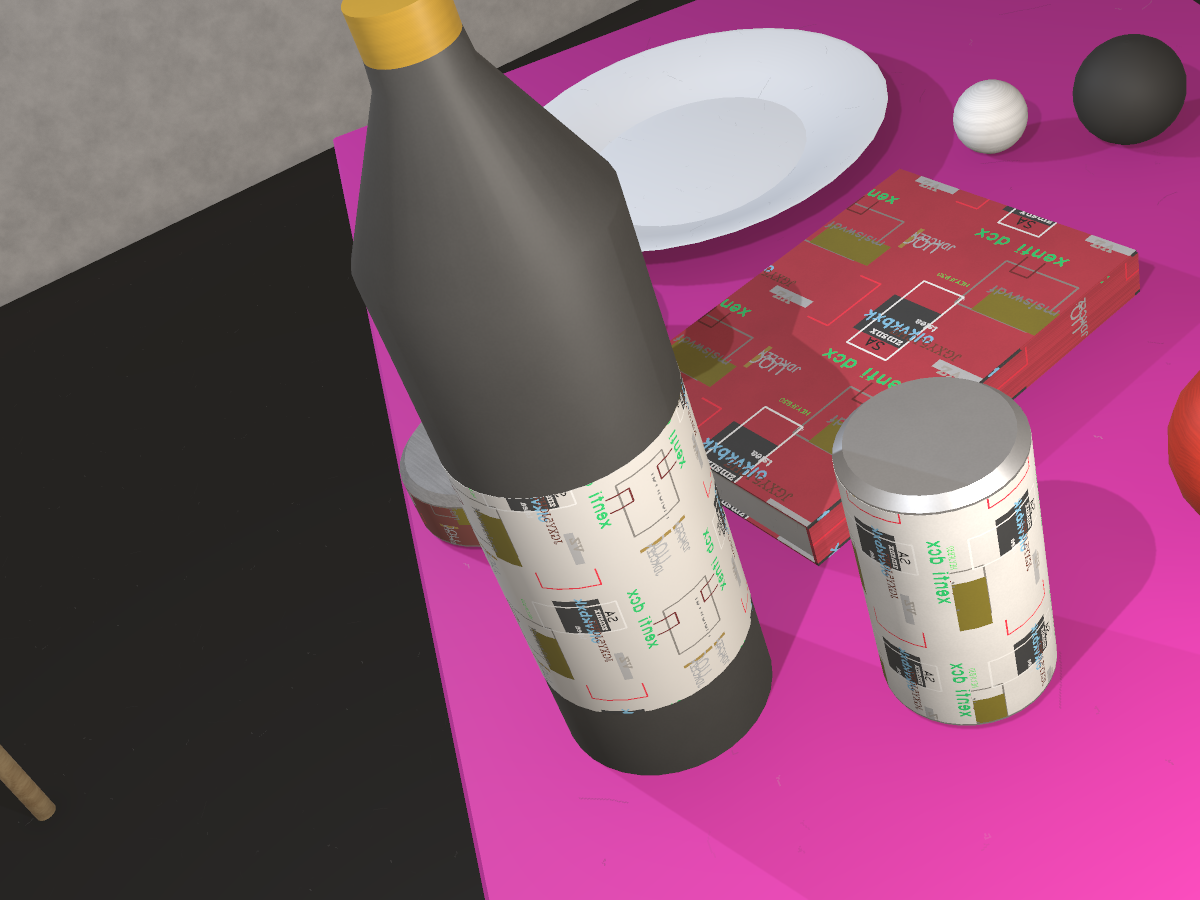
1. Which has the larger depth value, the can located at <950, 547> or the surface at <8, 871>?
The surface at <8, 871>
2. Depth-wise, how much farther is the surface at <878, 348> than the surface at <571, 656>? Roughly is fine.
Approximately 15 cm
3. From the can located at <950, 547>, how far is the ball located at <1129, 89>? Roughly is fine.
Approximately 38 cm
4. Give me the depth of the ball located at <1129, 89>. Roughly is fine.
Approximately 75 cm
5. The book located at <878, 330> — depth? Roughly is fine.
Approximately 69 cm
6. Quick one: depth of the surface at <1138, 884>? Roughly is fine.
Approximately 49 cm
7. What is the distance between the camera and the surface at <43, 462>? Roughly is fine.
Approximately 261 cm
8. hey which is further back, the surface at <857, 823> or the surface at <1141, 353>
The surface at <1141, 353>
